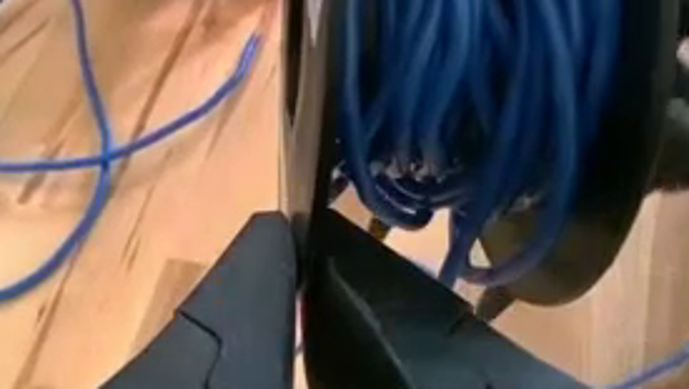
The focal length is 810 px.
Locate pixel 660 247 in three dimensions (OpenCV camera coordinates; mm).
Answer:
(124, 20, 356)

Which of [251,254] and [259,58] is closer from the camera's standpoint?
[251,254]

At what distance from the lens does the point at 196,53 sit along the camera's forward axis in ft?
1.460

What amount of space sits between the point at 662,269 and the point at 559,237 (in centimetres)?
25.2

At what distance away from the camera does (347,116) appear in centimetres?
10.8

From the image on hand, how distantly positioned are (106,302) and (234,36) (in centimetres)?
17.4

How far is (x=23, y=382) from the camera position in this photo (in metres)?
0.333

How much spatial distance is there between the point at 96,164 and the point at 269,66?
10.8 centimetres

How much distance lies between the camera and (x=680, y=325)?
33.6 cm

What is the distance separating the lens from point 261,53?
0.442m

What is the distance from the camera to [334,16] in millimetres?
92

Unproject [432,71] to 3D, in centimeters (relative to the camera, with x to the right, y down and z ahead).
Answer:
(1.1, -1.6, 10.8)

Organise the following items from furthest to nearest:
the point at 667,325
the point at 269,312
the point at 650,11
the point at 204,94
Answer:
the point at 204,94
the point at 667,325
the point at 650,11
the point at 269,312

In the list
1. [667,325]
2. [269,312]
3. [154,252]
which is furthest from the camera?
[154,252]

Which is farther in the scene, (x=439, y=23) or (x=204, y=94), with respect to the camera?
(x=204, y=94)

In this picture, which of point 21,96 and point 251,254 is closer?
point 251,254

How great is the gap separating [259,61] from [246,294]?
1.214 feet

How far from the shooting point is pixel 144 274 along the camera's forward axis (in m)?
0.361

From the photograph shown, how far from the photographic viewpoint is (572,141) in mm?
109

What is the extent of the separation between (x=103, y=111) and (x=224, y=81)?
67mm

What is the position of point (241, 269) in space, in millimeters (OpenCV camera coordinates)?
(-11, 8, 85)

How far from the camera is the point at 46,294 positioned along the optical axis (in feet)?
1.172
